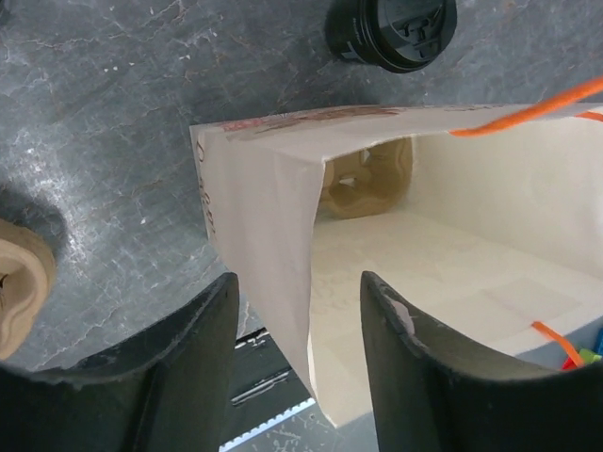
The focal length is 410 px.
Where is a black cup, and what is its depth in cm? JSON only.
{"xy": [389, 33], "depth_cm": 31.2}
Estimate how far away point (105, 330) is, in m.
0.39
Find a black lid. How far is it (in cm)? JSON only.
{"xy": [417, 23], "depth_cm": 32.3}
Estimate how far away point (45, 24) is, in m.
0.31
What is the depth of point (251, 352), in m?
0.46
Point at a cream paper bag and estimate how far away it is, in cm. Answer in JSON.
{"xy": [512, 244], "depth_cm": 31.6}
